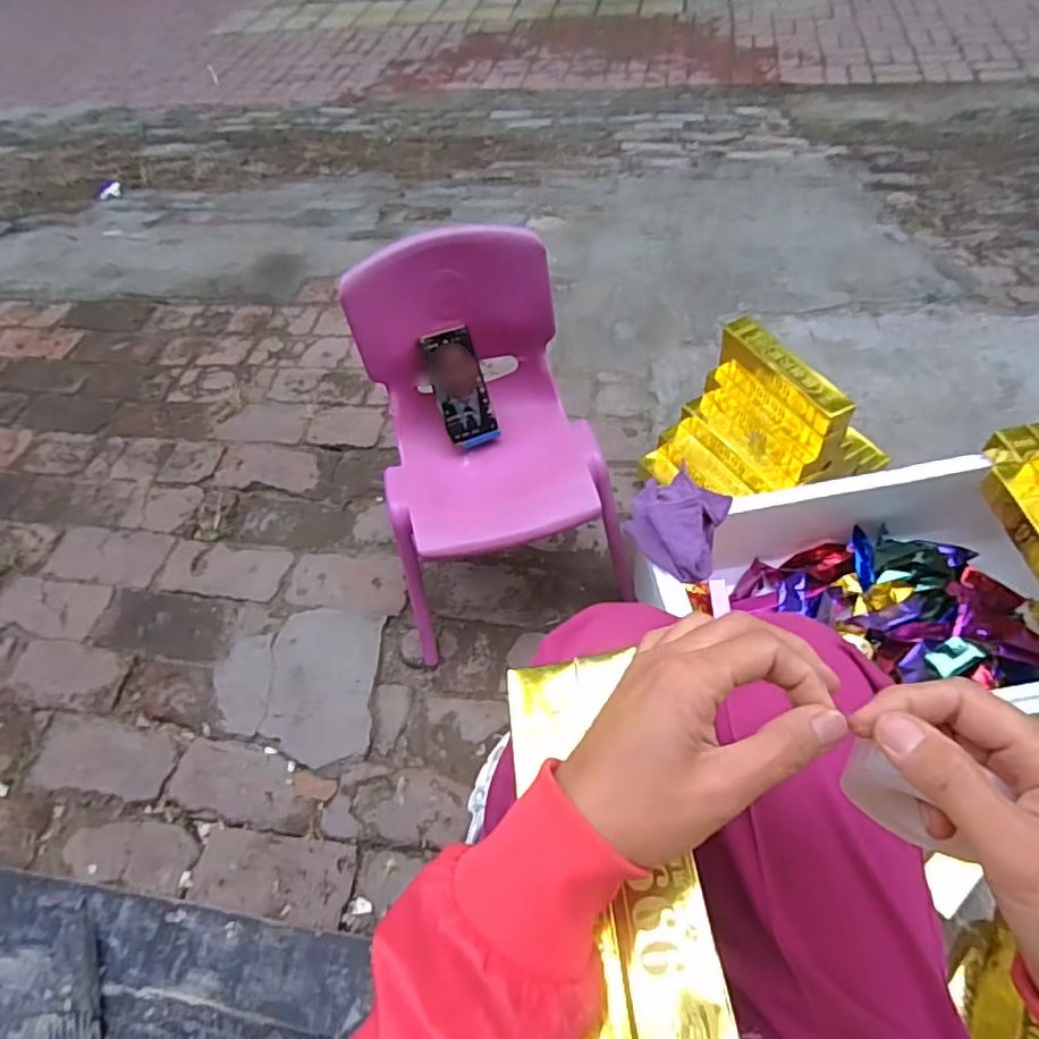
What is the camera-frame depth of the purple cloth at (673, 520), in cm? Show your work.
Opposite edges: (631, 501), (712, 550)
Real size across the view ~ 12.1 cm
Apparent size = sqrt((712 - 631)**2 + (550 - 501)**2) = 95 px
Focal length ~ 630 px
Distance = focal length * real size / apparent size = 630 * 12.1 / 95 = 80.2 cm
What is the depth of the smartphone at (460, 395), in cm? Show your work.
Opposite edges: (440, 331), (478, 447)
Real size across the view ~ 17.6 cm
Apparent size = sqrt((478 - 440)**2 + (447 - 331)**2) = 122 px
Distance = focal length * real size / apparent size = 630 * 17.6 / 122 = 90.9 cm
